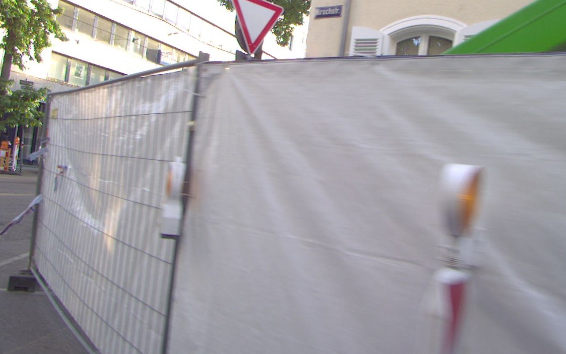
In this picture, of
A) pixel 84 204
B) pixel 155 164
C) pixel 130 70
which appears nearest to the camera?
pixel 155 164

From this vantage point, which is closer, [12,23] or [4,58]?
[12,23]

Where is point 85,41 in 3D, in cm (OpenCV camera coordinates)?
(-1216, -811, 2861)

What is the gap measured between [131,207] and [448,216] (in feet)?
6.80

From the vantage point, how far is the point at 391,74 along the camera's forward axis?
1.65 meters

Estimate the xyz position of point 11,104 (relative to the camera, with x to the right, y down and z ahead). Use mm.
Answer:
(-12255, -3180, 21243)

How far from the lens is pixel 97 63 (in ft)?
96.3

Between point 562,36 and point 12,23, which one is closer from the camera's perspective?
point 562,36

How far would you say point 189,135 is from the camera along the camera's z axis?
2.35 m

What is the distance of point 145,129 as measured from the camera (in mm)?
2780

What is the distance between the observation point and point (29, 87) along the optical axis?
71.3 feet

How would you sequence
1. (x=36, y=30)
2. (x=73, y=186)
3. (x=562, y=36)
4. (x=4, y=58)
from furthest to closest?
1. (x=4, y=58)
2. (x=36, y=30)
3. (x=73, y=186)
4. (x=562, y=36)

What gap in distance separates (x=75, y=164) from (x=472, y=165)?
145 inches

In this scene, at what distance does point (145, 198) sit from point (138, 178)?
0.71 feet

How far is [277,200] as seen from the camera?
6.11 feet

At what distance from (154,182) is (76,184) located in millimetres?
1831

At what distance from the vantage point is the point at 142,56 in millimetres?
32198

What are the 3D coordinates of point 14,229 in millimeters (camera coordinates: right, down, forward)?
(-4729, 905, 8285)

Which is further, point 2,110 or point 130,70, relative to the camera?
point 130,70

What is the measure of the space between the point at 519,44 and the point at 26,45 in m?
24.6

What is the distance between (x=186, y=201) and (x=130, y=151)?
0.94m

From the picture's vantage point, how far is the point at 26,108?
21.1 m

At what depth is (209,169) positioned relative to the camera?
2139 millimetres
